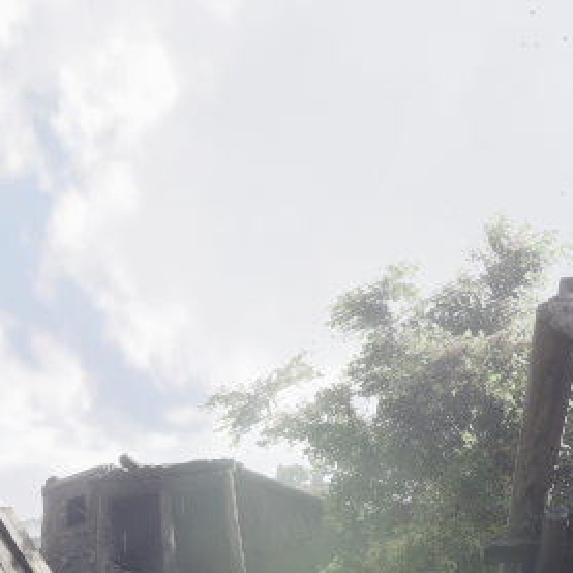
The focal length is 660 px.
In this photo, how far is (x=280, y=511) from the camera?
953 inches

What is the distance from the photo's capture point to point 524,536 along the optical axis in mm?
8910

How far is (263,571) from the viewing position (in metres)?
23.1

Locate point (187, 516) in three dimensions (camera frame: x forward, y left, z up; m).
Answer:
(24.26, 3.84, -8.73)

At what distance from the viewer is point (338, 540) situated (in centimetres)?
2346

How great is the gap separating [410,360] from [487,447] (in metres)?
1.98

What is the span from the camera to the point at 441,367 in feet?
38.7

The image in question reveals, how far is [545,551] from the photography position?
28.6 ft

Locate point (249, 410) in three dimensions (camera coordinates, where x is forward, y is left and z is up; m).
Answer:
(16.86, 1.04, -3.26)

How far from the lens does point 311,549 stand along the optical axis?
23351mm

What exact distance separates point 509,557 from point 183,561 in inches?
673

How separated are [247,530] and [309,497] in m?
2.58

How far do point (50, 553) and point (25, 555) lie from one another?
16.1 m

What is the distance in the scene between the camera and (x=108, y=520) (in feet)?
72.9

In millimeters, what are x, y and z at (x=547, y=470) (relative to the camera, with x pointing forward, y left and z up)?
(8359, -3102, -2277)

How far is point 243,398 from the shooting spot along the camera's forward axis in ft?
54.3
